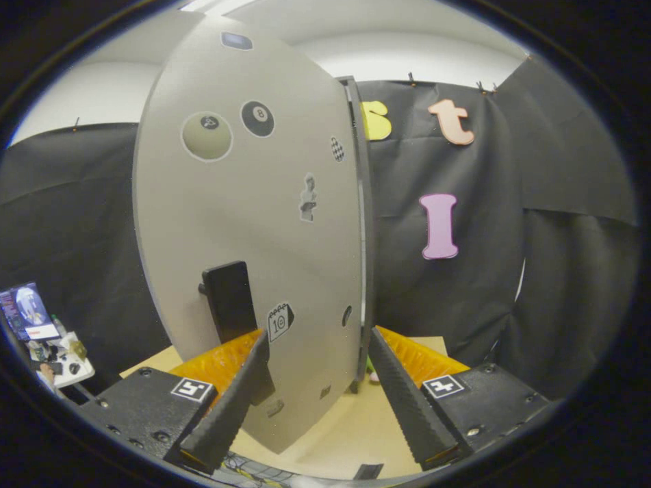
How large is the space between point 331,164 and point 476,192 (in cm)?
86.3

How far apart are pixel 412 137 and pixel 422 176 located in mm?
229

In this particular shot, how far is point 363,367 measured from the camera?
1.615 feet

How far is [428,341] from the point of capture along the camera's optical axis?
0.862 meters

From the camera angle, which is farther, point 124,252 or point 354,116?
point 124,252

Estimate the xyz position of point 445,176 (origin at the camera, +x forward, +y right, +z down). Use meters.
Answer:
(0.851, 0.550, -0.351)

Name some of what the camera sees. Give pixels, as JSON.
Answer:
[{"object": "light wooden tabletop", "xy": [344, 434]}, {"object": "dark handle", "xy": [230, 301]}, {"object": "small table", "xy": [69, 363]}, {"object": "lit screen", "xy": [28, 313]}, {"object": "grey shoe cabinet door", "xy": [248, 222]}]

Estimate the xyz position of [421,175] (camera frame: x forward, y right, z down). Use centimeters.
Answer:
(88.5, 43.7, -35.2)

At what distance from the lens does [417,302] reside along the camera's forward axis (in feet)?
3.259

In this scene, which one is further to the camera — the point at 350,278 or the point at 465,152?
the point at 465,152

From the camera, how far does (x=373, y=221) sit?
0.423 meters

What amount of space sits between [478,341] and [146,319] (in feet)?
6.504

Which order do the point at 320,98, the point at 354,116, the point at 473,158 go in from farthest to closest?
1. the point at 473,158
2. the point at 354,116
3. the point at 320,98

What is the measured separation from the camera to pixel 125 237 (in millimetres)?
876

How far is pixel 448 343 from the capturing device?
98.3 centimetres

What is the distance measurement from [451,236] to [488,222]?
0.219 m

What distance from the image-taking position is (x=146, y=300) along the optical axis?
94.5 centimetres

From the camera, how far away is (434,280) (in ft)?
3.130
